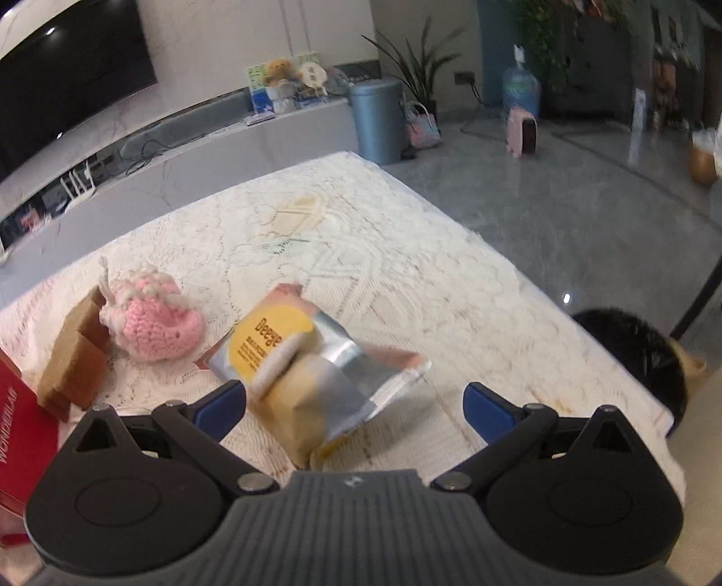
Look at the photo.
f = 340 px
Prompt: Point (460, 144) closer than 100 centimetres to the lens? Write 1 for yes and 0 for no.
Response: 0

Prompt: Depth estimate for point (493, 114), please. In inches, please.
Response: 73.4

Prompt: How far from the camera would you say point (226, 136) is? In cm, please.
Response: 126.0

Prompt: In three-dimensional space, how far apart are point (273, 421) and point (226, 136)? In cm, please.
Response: 148.0

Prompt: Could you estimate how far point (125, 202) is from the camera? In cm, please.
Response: 122.9

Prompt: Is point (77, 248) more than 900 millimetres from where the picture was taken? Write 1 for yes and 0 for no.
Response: 1

